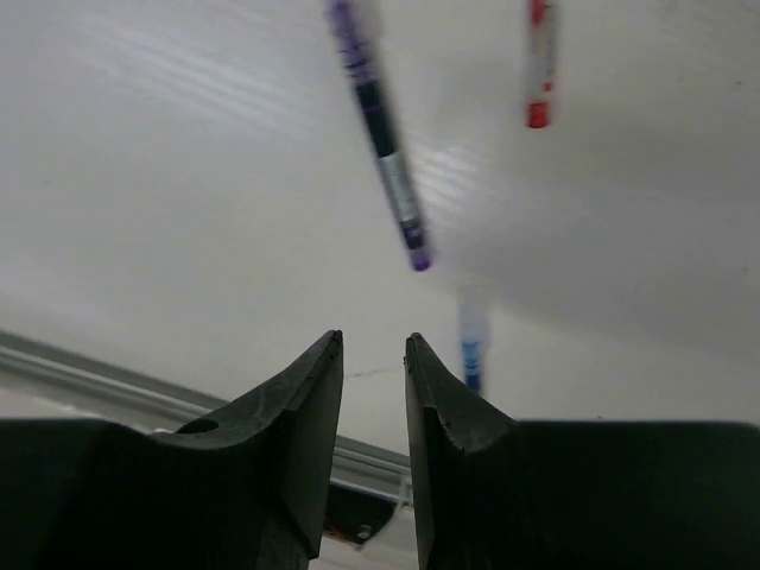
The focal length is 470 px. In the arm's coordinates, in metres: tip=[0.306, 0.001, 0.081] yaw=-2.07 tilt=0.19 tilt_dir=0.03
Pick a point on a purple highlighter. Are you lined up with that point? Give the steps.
Purple highlighter: pixel (375, 121)
Going straight down, the gripper lands at: (393, 224)
Error right in the image: about -0.007 m
Error up in the image: about 0.046 m
Image right, in the arm's axes = (cos(yaw), sin(yaw)) = (cos(-2.07), sin(-2.07)) = (-0.479, -0.878)
Image up, in the arm's axes = (-sin(yaw), cos(yaw)) = (0.878, -0.479)
Move = error right * image right + error up * image up = -0.007 * (-0.479, -0.878) + 0.046 * (0.878, -0.479) = (0.044, -0.016) m
Goal = tip + move = (0.306, 0.001) + (0.044, -0.016) = (0.350, -0.015) m
Distance to move = sqrt(0.044^2 + (-0.016)^2) = 0.047 m
Lined up (within 0.02 m)? 0.047 >= 0.02, so no
